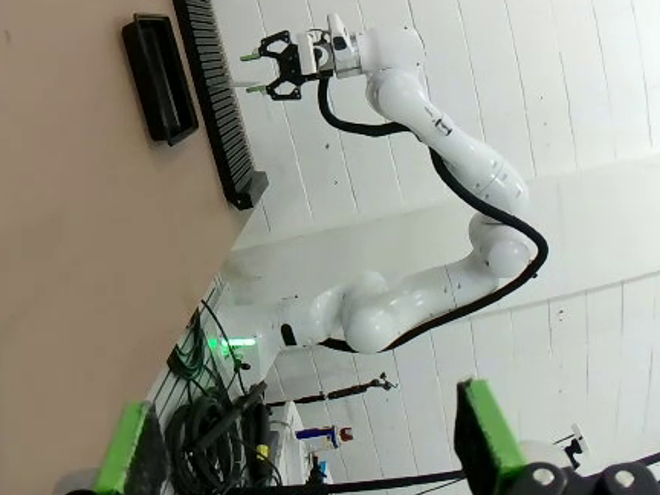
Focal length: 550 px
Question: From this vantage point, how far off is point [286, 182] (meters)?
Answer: Roughly 2.254 meters from the viewpoint.

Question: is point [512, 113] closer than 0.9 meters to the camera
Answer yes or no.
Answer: no

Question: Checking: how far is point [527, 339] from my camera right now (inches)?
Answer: That's 98.8 inches.

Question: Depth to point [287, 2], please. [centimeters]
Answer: About 207.2 centimeters from the camera.

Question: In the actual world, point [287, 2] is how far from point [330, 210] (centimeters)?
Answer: The distance is about 87.5 centimeters.

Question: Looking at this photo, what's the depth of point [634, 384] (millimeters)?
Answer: Somewhere near 2589 millimeters.

